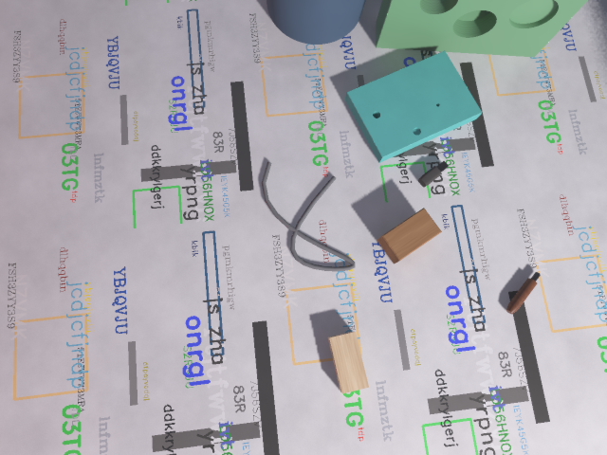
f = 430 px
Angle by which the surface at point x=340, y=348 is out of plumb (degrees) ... 90
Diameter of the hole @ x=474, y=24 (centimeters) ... 4
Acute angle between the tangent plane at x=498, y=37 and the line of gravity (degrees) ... 0
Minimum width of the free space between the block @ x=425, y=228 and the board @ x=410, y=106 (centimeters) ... 7
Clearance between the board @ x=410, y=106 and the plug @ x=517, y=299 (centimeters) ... 18
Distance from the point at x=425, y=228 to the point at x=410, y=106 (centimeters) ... 14
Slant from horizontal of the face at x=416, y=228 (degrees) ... 0
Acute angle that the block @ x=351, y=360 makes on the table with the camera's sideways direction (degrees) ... 77
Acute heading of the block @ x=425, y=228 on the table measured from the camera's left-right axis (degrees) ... 34
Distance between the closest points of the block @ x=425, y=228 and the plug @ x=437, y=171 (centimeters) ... 3
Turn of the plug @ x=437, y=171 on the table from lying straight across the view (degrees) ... 38
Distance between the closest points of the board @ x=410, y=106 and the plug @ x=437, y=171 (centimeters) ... 3
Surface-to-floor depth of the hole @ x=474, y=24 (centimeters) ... 2
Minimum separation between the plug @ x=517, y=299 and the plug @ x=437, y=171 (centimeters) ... 14
